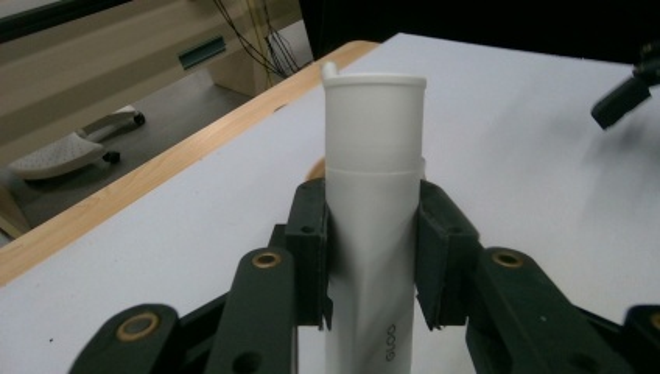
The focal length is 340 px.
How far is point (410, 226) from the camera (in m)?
0.088
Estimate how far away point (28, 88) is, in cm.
101.3
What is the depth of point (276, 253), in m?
0.071
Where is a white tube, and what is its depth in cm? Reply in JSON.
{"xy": [374, 102], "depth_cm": 8.1}
